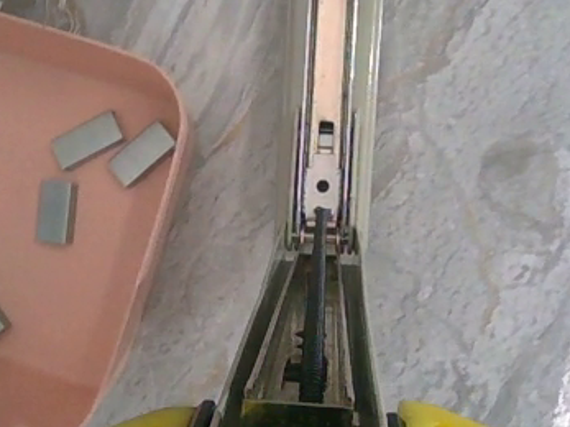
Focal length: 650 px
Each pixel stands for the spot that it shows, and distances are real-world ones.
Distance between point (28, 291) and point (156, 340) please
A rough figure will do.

About 5 centimeters.

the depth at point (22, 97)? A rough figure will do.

About 25 centimeters.

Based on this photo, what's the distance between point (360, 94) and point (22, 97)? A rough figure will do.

It's about 13 centimeters.

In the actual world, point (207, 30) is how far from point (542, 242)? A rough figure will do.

About 15 centimeters apart.

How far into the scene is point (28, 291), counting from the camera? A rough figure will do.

It's roughly 25 centimeters from the lens.

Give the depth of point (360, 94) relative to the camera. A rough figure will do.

Estimated at 24 centimeters.

